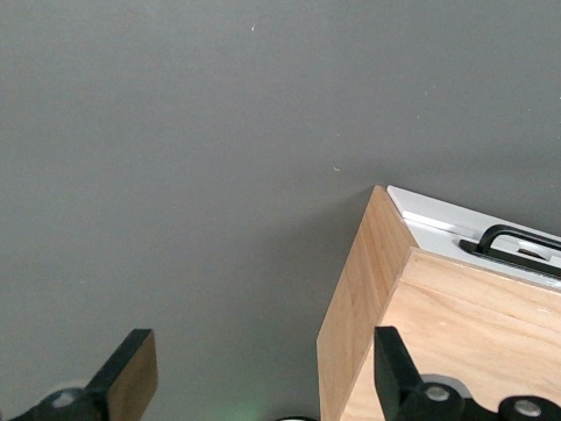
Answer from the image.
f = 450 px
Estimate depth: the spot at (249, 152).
Approx. 59.0 cm
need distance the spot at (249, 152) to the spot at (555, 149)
Approx. 40.1 cm
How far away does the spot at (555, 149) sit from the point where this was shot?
Approx. 57.3 cm
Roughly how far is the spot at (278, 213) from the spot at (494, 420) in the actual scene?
Approx. 51.4 cm
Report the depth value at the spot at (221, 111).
Approx. 57.4 cm
